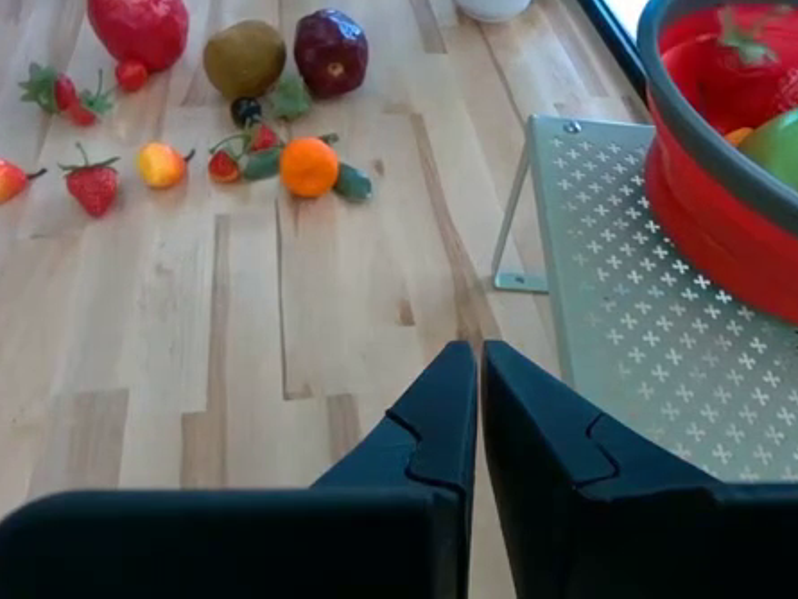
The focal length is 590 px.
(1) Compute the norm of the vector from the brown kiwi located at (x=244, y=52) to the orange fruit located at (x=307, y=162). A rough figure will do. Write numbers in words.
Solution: one hundred twenty-nine millimetres
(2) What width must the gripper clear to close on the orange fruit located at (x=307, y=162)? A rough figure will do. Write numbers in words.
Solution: forty-two millimetres
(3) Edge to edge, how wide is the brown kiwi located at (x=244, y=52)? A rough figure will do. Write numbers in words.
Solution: sixty-six millimetres
